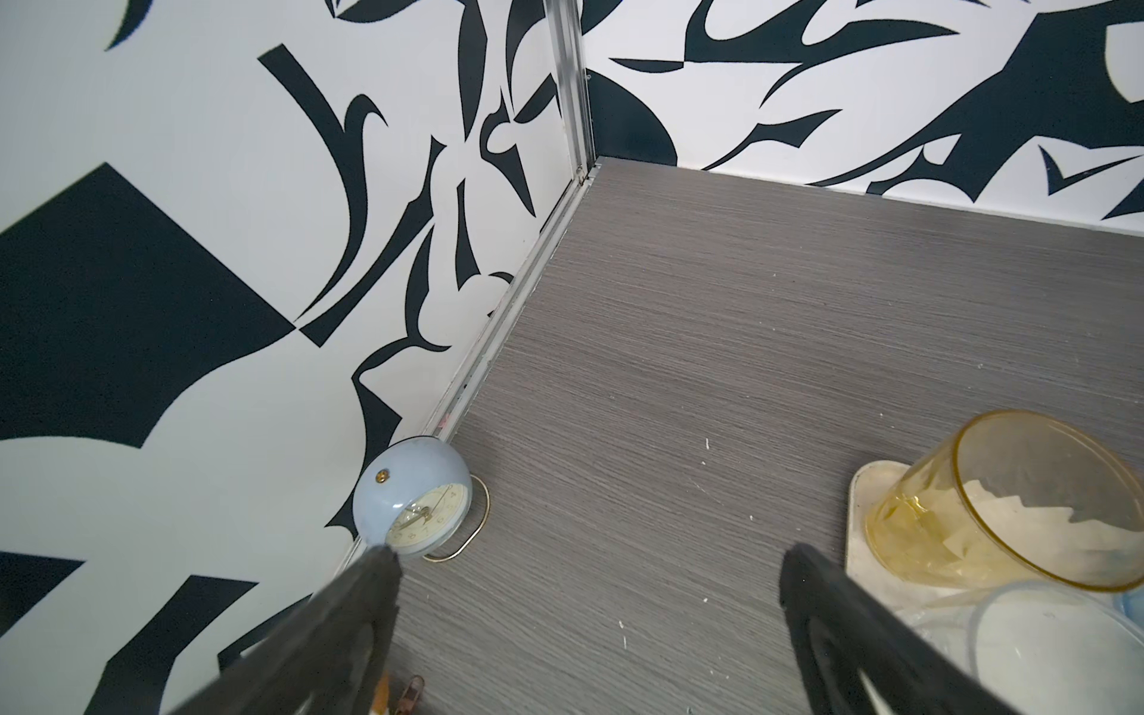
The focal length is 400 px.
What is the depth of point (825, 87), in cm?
45.8
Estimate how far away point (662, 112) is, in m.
0.551
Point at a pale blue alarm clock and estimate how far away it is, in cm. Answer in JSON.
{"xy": [414, 485], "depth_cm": 29.6}
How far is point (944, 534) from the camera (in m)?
0.225
